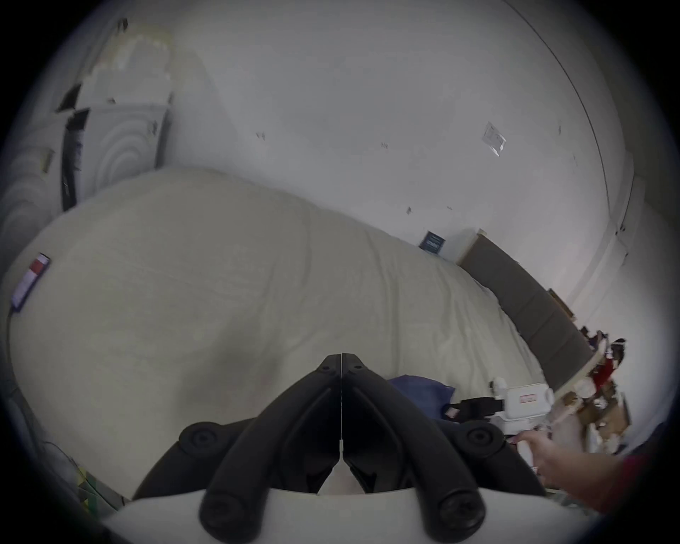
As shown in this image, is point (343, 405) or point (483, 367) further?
point (483, 367)

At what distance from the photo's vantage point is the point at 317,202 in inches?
43.98

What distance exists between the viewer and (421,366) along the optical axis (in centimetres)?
40.4

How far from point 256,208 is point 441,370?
778 millimetres

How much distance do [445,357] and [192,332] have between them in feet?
1.86

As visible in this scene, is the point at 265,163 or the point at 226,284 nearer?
the point at 226,284

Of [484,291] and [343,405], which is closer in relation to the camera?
[343,405]

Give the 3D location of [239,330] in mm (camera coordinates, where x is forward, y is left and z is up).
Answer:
(293, 164, -94)

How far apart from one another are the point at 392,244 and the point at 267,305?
0.81m

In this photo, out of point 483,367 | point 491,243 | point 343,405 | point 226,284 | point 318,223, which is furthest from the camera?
point 491,243

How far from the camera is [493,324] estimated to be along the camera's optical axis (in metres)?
0.76

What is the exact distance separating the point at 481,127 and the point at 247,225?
148.3 centimetres

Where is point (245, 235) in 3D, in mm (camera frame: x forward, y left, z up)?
(506, 258, 101)

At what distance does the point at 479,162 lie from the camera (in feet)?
3.35

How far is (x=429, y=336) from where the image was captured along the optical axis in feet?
1.65

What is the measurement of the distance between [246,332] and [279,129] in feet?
3.39

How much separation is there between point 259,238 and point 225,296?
23.8cm

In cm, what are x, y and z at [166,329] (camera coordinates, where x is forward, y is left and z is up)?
(22.4, 26.6, -8.7)

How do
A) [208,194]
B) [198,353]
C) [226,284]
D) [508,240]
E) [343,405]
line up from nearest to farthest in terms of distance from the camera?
1. [343,405]
2. [198,353]
3. [226,284]
4. [208,194]
5. [508,240]

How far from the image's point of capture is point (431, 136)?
931mm

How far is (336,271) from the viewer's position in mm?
561

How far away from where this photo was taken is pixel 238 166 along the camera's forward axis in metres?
0.94

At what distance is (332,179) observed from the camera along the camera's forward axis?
1.05 meters
